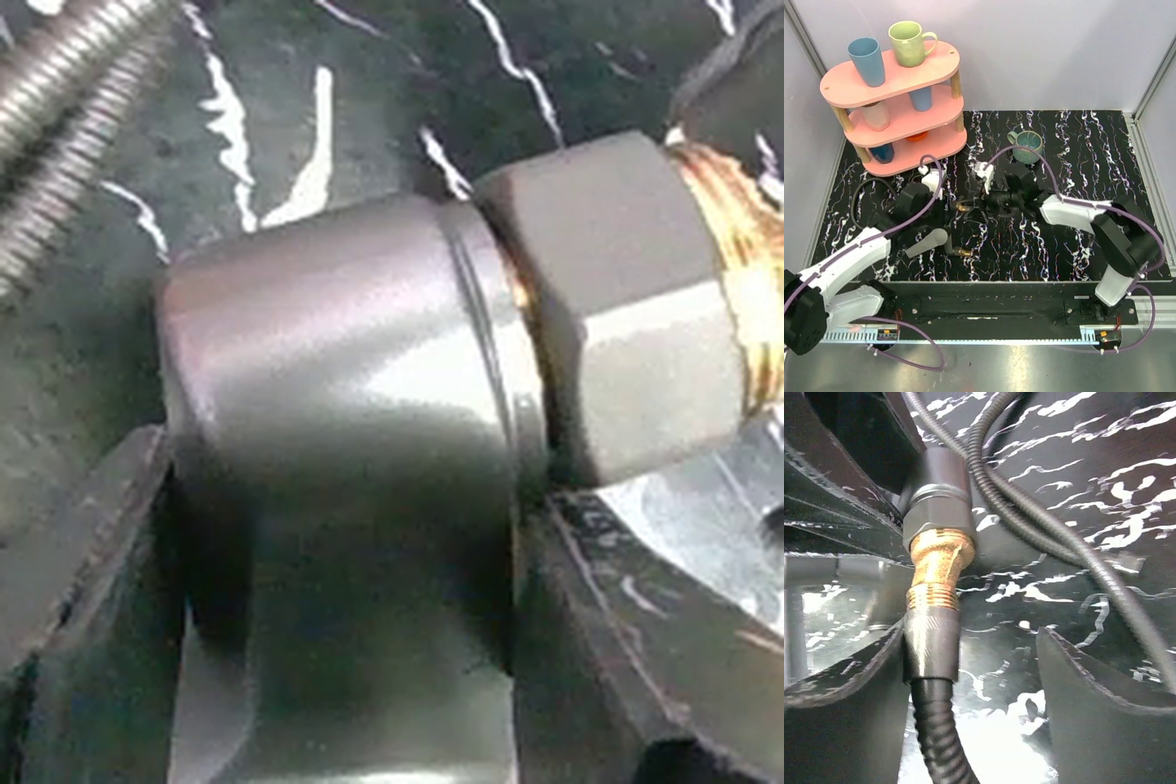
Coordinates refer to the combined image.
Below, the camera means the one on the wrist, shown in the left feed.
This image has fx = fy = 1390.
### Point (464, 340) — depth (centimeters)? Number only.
10.9

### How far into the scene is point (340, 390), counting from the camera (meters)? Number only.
0.108

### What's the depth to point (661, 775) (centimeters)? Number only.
7.5

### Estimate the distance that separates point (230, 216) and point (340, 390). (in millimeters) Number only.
144

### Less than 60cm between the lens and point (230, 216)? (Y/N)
Y

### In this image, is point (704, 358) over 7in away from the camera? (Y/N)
N

